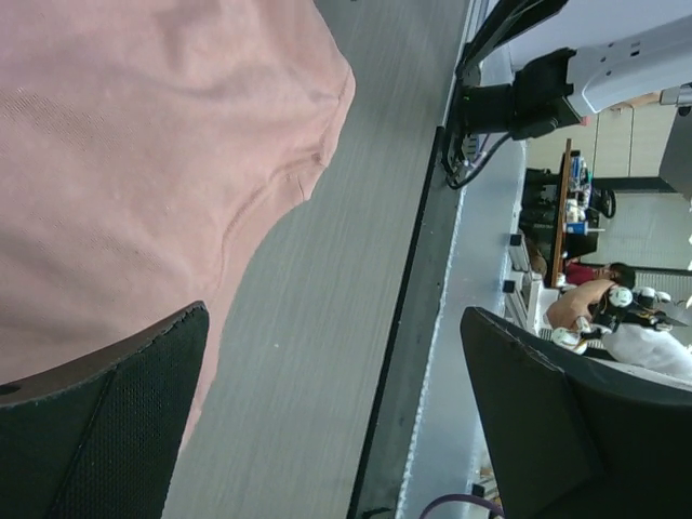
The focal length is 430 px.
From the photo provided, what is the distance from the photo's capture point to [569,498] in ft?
0.270

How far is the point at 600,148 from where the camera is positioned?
370.3 centimetres

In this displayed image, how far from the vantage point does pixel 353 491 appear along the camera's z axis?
0.400 metres

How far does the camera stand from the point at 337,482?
37.3cm

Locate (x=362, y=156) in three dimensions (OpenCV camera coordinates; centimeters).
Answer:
(1.4, -9.2, 36.9)

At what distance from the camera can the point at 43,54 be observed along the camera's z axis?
13.0 centimetres

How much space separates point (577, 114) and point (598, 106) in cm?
2.2

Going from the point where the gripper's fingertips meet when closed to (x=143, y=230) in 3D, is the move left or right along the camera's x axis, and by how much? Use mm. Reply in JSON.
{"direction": "left", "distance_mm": 75}

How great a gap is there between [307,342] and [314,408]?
0.185 feet

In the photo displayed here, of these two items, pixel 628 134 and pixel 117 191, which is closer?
pixel 117 191

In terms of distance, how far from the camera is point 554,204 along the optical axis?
2939mm

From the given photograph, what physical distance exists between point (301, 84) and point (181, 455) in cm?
22.2

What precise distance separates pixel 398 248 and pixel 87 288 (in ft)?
1.098

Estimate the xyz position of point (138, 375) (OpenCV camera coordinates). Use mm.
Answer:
(-48, 27, 98)

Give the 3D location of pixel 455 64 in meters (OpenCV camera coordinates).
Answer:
(0.147, -0.267, 0.570)

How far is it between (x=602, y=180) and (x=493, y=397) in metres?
4.282

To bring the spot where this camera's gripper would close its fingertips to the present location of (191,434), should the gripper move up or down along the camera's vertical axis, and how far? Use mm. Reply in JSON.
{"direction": "down", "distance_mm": 75}

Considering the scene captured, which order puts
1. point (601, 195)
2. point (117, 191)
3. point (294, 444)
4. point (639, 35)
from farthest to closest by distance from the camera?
point (601, 195), point (639, 35), point (294, 444), point (117, 191)

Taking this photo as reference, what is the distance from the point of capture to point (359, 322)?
15.18 inches

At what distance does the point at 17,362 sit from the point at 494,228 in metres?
0.798

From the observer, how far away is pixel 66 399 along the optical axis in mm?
72

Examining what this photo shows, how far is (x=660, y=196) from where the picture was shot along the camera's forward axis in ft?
11.999

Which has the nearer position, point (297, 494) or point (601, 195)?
point (297, 494)

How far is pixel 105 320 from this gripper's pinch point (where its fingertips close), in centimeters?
8.5

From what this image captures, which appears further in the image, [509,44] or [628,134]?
[628,134]

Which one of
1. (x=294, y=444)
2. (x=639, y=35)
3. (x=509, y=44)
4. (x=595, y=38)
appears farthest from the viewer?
(x=509, y=44)

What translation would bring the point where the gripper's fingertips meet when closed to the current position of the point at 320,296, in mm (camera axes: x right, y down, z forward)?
(-17, 9, 179)
